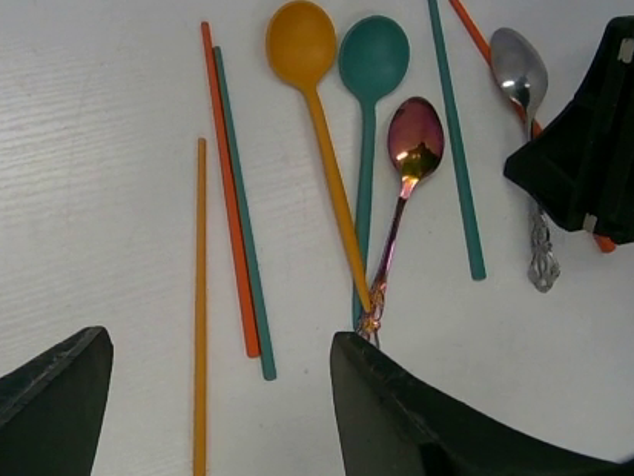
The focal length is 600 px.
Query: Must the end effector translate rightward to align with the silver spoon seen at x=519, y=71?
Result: Yes.
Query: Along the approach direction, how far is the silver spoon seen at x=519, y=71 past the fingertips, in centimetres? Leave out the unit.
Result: 23.6
